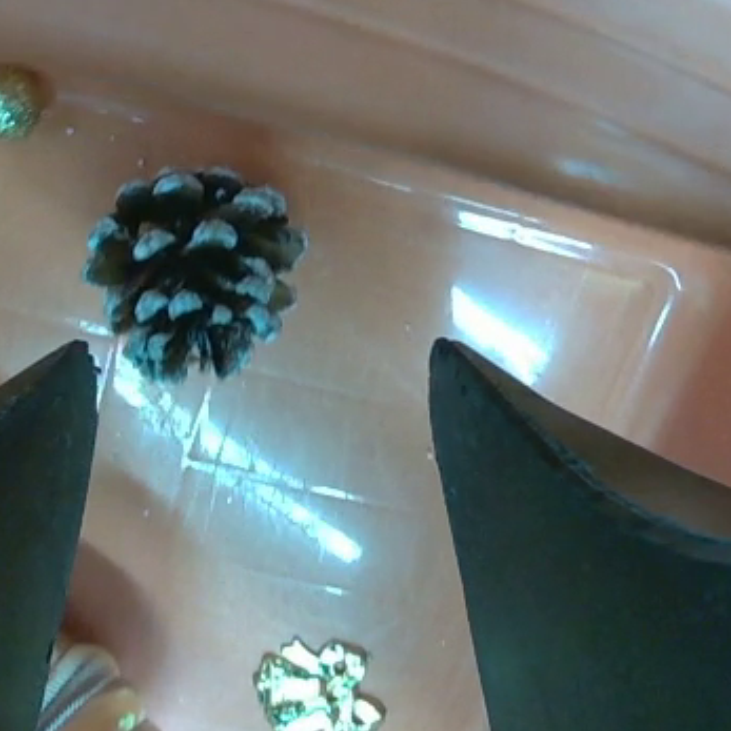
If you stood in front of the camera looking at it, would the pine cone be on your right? yes
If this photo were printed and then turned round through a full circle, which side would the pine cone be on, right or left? left
